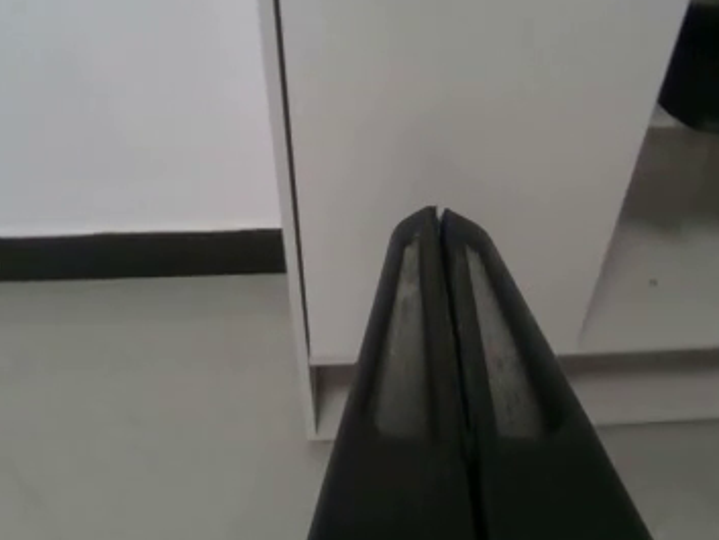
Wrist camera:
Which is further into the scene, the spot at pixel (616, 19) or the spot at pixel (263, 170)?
spot at pixel (263, 170)
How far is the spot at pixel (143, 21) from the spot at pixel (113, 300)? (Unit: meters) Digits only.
0.361
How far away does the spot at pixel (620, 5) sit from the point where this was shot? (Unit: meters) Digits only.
0.395
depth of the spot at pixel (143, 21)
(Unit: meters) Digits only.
0.684
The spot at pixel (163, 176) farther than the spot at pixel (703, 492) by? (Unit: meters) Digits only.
0.111
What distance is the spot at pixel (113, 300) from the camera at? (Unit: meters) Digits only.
0.872
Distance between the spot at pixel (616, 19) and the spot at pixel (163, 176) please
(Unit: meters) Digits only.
0.568
